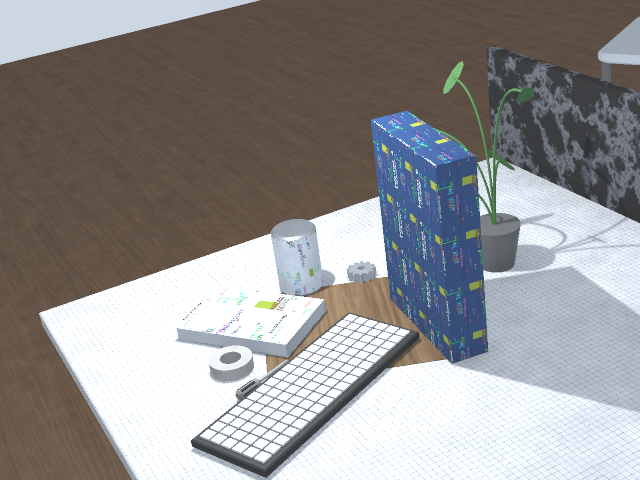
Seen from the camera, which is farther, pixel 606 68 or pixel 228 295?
pixel 606 68

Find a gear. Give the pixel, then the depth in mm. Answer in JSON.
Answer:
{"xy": [361, 272], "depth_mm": 1693}

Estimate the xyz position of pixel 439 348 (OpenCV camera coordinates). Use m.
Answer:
(0.173, 0.157, 1.482)

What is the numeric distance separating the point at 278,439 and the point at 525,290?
507 millimetres

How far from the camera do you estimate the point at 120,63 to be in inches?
210.04

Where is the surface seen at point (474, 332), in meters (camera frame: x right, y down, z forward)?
(0.219, 0.131, 1.445)

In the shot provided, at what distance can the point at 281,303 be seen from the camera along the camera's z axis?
63.84 inches

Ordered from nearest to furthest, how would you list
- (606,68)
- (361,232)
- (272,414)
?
(272,414) < (361,232) < (606,68)

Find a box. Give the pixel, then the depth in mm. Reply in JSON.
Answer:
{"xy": [432, 233], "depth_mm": 1388}

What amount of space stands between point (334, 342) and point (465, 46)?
355.7 cm

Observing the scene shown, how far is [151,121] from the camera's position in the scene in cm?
444.3

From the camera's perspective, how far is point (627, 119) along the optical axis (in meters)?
1.706

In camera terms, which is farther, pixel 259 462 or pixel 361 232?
pixel 361 232

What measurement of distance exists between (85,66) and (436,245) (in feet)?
14.166

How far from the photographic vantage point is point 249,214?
3.454m

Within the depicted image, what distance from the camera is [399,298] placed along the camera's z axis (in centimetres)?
159.1

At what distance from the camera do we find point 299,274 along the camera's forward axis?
1.657 metres

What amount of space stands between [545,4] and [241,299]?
411.2cm

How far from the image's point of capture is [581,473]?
3.997 ft
